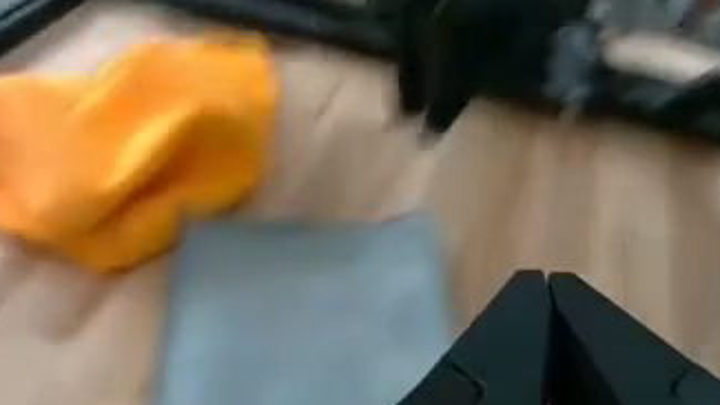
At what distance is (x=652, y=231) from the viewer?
473 mm

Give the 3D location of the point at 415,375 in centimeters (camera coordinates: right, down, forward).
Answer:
(3.0, 8.9, 37.5)

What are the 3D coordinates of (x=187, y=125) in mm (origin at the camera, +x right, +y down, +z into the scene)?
(-91, -42, 410)

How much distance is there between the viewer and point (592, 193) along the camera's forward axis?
500 millimetres

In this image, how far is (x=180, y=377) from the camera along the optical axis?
14.54 inches

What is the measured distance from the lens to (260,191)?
0.476 m

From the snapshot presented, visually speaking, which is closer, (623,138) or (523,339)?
(523,339)

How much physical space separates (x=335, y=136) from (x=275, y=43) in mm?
135

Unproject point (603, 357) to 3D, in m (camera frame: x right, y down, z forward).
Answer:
(0.026, 0.016, 0.073)

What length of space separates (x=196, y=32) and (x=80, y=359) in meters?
0.329

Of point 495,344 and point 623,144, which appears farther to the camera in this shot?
point 623,144

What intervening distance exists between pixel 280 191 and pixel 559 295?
39.3 cm

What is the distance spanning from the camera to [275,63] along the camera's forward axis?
59.4cm

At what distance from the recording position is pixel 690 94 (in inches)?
21.74

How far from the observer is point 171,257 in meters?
0.427

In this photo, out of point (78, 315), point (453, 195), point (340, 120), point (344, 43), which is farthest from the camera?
point (344, 43)

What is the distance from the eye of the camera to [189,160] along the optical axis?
1.382 ft

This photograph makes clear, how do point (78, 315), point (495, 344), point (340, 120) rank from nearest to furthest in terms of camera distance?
1. point (495, 344)
2. point (78, 315)
3. point (340, 120)

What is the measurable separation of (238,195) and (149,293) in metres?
0.073

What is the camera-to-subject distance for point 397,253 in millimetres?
441

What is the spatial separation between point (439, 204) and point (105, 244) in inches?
7.83

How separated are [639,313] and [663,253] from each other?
0.062 metres

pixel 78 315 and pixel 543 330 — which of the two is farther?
pixel 78 315
